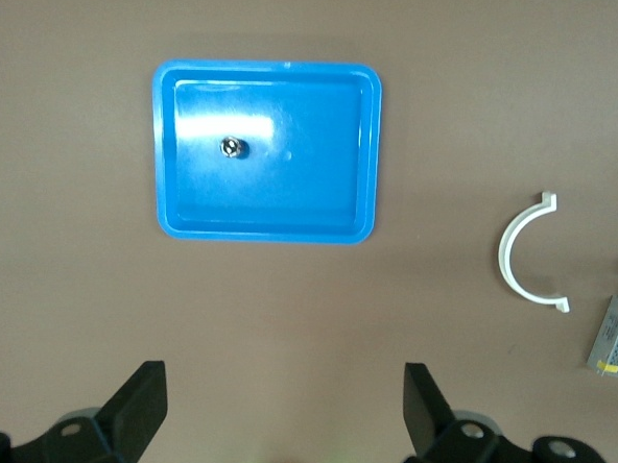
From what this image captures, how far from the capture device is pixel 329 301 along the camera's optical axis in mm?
672

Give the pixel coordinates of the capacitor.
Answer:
(231,146)

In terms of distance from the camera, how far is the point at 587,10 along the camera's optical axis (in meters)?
0.586

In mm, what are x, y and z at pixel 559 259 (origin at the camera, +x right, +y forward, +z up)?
(410, 656, -45)

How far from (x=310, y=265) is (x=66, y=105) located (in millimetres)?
451

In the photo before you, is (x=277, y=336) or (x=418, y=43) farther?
(x=277, y=336)

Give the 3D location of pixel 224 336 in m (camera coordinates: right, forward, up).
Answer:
(-0.142, 0.684, -0.178)

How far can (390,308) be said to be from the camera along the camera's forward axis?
0.674 metres

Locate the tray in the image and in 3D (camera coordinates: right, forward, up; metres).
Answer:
(365,154), at (0.086, 0.613, 0.116)

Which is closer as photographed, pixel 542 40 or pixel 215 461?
pixel 542 40

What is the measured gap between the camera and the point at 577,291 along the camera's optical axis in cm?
66.6

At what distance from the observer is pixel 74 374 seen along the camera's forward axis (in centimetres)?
70.1

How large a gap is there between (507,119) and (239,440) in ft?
2.312

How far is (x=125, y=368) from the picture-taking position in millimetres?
697

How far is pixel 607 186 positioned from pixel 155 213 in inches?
28.32

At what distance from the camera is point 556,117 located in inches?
24.18

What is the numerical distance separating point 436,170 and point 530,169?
5.83 inches

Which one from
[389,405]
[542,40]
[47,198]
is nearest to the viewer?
[542,40]

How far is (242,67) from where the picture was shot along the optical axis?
57.7 cm
